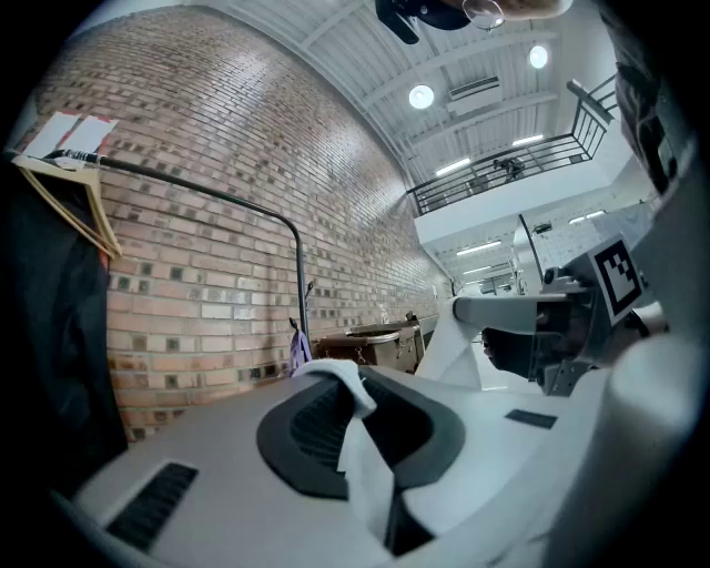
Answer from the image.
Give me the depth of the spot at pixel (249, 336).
I'd estimate 59.4 cm.
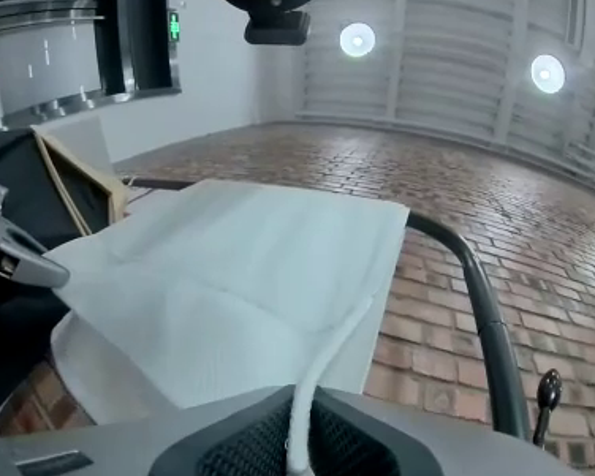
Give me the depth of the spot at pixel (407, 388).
I'd estimate 31.5 cm.
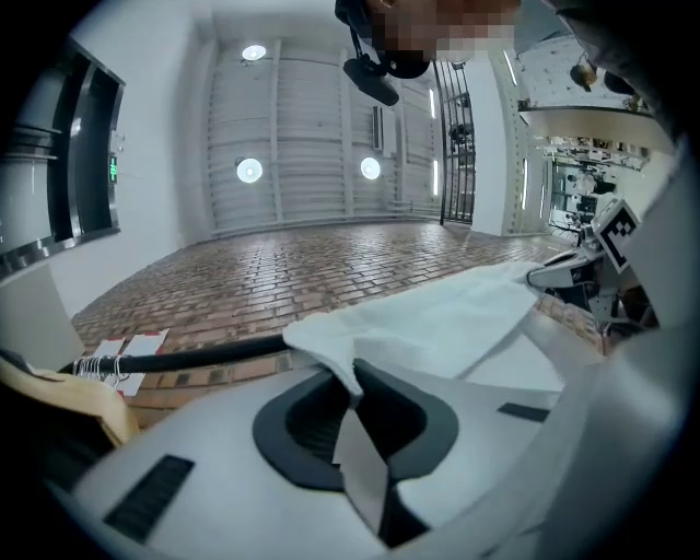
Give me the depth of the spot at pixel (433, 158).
I'd estimate 506.2 cm.
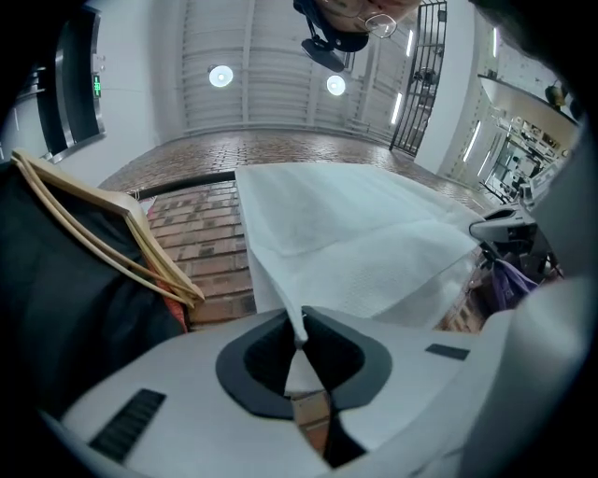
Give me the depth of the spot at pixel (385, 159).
I'd estimate 178.4 cm.
